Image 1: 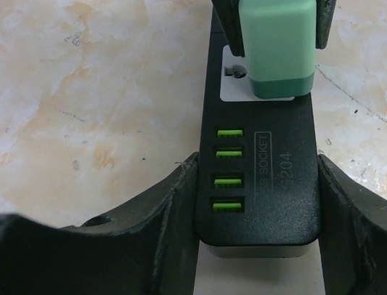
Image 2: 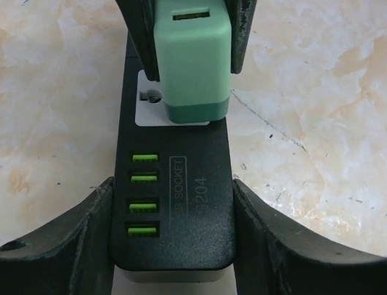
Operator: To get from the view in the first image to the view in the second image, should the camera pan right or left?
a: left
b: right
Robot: b: right
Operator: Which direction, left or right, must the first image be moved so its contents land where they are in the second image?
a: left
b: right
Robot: a: left
